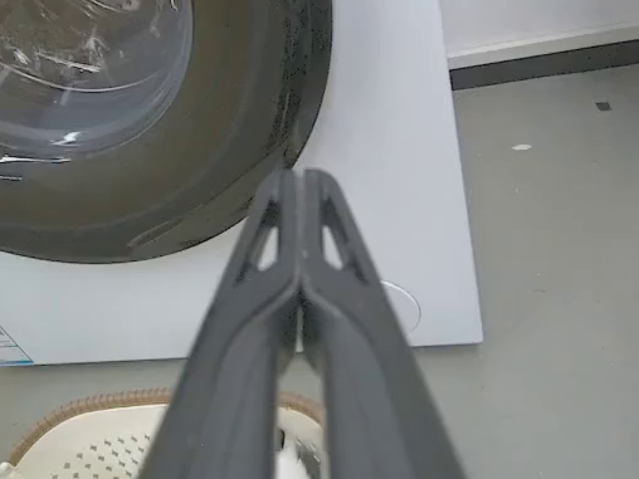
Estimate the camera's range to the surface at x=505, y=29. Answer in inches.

~36.9 in

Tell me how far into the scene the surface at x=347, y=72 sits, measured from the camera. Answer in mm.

~431 mm

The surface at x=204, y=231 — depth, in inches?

~19.7 in

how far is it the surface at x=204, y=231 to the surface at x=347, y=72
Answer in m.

~0.174 m

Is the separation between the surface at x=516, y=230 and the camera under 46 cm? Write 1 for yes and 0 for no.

0

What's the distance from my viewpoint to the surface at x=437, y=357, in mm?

~680 mm

